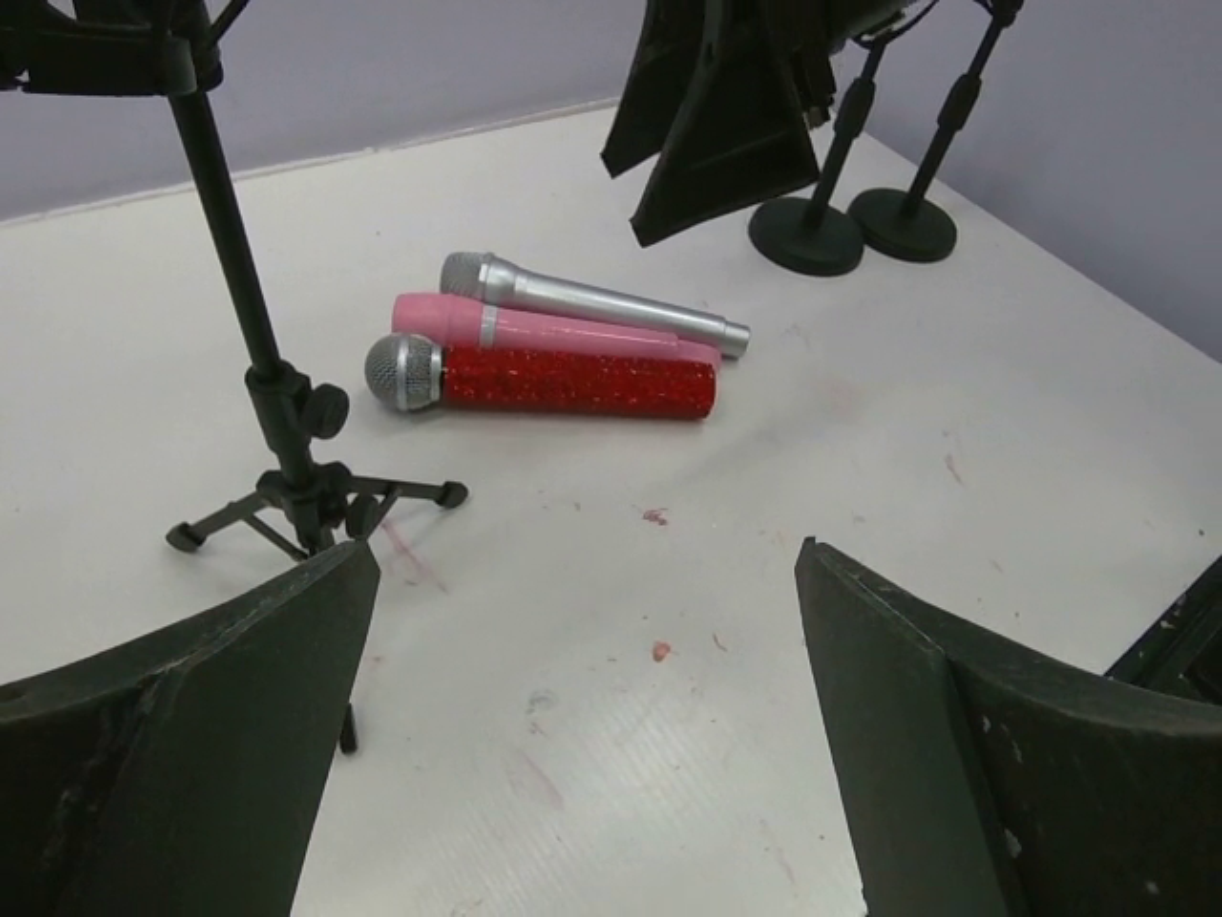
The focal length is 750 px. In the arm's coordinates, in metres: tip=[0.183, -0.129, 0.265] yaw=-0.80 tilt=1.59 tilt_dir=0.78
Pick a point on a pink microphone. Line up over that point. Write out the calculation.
Pink microphone: at (451, 319)
Where the gripper would land: (527, 873)
Error right in the picture ≈ -0.080 m
Error up in the picture ≈ 0.329 m
Picture right, in the arm's axes = (cos(yaw), sin(yaw)) = (cos(-0.80), sin(-0.80)) = (0.697, -0.717)
Picture up, in the arm's axes = (-sin(yaw), cos(yaw)) = (0.717, 0.697)
Move = error right · picture right + error up · picture up = -0.080 · (0.697, -0.717) + 0.329 · (0.717, 0.697) = (0.180, 0.287) m
New position = tip + move = (0.183, -0.129) + (0.180, 0.287) = (0.363, 0.158) m
Length of the move = √(0.180² + 0.287²) = 0.339 m
Already lined up (within 0.02 m)? 0.339 ≥ 0.02, so no
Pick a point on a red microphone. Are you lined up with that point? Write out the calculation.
Red microphone: at (413, 373)
Where the gripper would land: (527, 873)
Error right in the picture ≈ -0.096 m
Error up in the picture ≈ 0.270 m
Picture right, in the arm's axes = (cos(yaw), sin(yaw)) = (cos(-0.80), sin(-0.80)) = (0.697, -0.717)
Picture up, in the arm's axes = (-sin(yaw), cos(yaw)) = (0.717, 0.697)
Move = error right · picture right + error up · picture up = -0.096 · (0.697, -0.717) + 0.270 · (0.717, 0.697) = (0.127, 0.257) m
New position = tip + move = (0.183, -0.129) + (0.127, 0.257) = (0.310, 0.128) m
Length of the move = √(0.127² + 0.257²) = 0.287 m
Lined up (within 0.02 m)? 0.287 ≥ 0.02, so no
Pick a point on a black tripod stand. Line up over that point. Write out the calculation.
Black tripod stand: at (155, 46)
Where the gripper would land: (527, 873)
Error right in the picture ≈ -0.114 m
Error up in the picture ≈ 0.112 m
Picture right, in the arm's axes = (cos(yaw), sin(yaw)) = (cos(-0.80), sin(-0.80)) = (0.697, -0.717)
Picture up, in the arm's axes = (-sin(yaw), cos(yaw)) = (0.717, 0.697)
Move = error right · picture right + error up · picture up = -0.114 · (0.697, -0.717) + 0.112 · (0.717, 0.697) = (0.001, 0.160) m
New position = tip + move = (0.183, -0.129) + (0.001, 0.160) = (0.184, 0.031) m
Length of the move = √(0.001² + 0.160²) = 0.160 m
Already lined up (within 0.02 m)? 0.160 ≥ 0.02, so no
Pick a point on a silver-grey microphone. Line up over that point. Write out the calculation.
Silver-grey microphone: at (472, 276)
Where the gripper would land: (527, 873)
Error right in the picture ≈ -0.073 m
Error up in the picture ≈ 0.374 m
Picture right, in the arm's axes = (cos(yaw), sin(yaw)) = (cos(-0.80), sin(-0.80)) = (0.697, -0.717)
Picture up, in the arm's axes = (-sin(yaw), cos(yaw)) = (0.717, 0.697)
Move = error right · picture right + error up · picture up = -0.073 · (0.697, -0.717) + 0.374 · (0.717, 0.697) = (0.217, 0.313) m
New position = tip + move = (0.183, -0.129) + (0.217, 0.313) = (0.400, 0.184) m
Length of the move = √(0.217² + 0.313²) = 0.381 m
Already lined up (within 0.02 m)? 0.381 ≥ 0.02, so no
